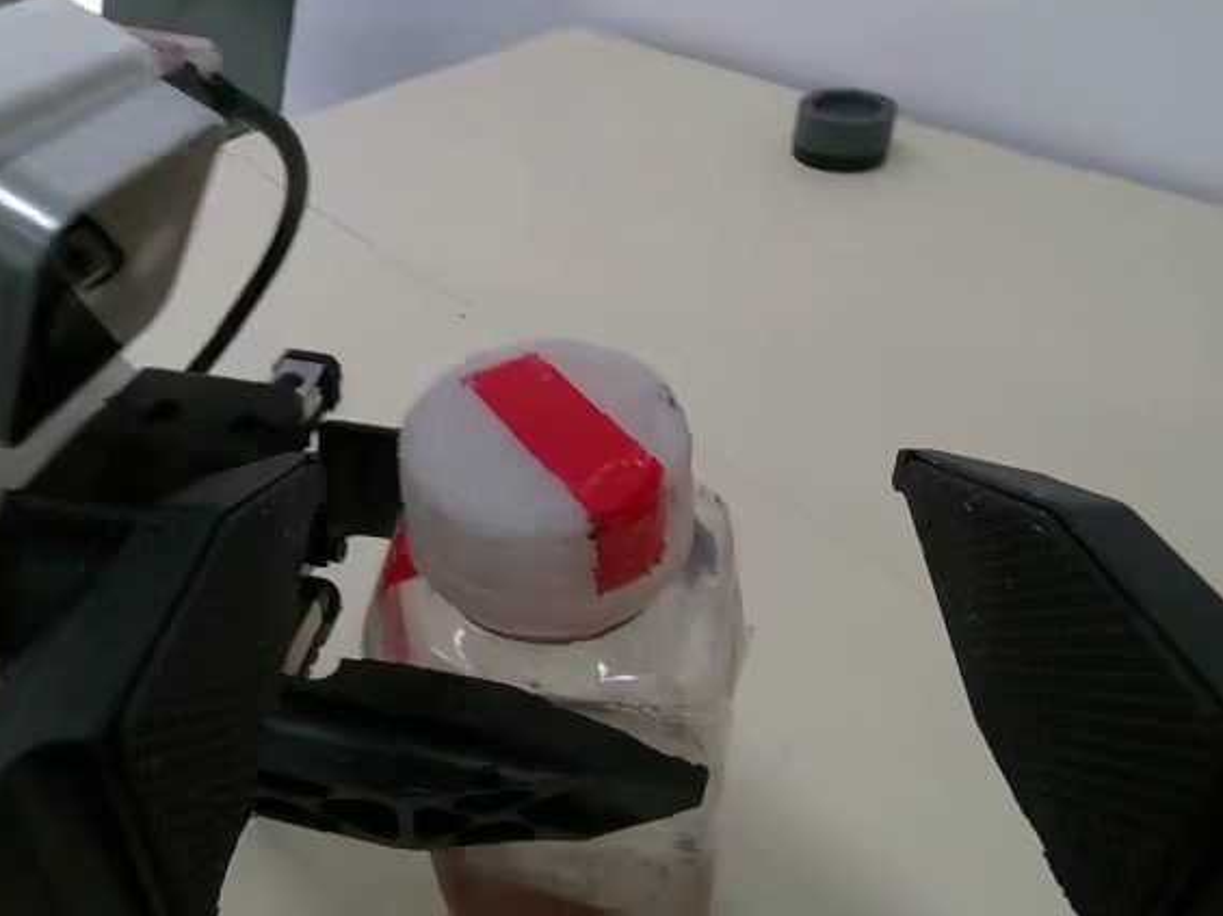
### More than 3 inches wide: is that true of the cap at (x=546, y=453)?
Nope

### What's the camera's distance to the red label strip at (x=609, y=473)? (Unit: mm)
I'd say 98 millimetres.

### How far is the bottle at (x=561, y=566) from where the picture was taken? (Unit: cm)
Depth: 9.7 centimetres.

